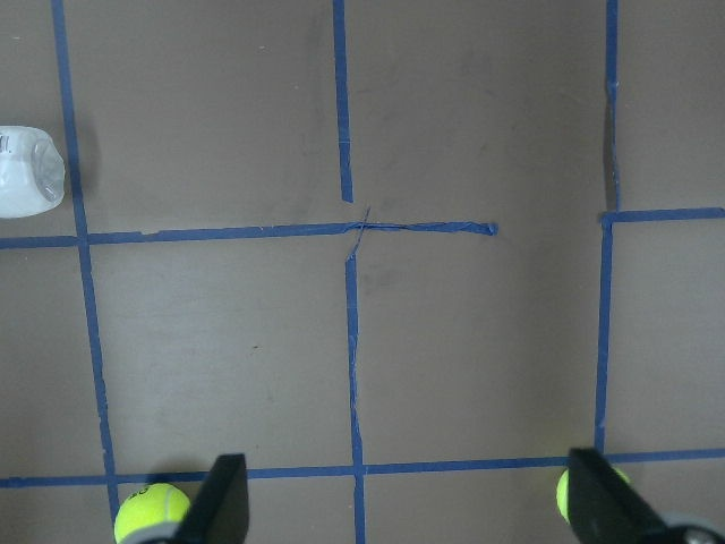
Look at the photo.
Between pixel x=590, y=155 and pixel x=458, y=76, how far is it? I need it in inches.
around 5.5 inches
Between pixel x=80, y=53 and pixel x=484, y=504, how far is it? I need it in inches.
around 22.4 inches
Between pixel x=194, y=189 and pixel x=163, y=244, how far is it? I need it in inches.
around 2.3 inches
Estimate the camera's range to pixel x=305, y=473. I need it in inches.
around 20.6 inches
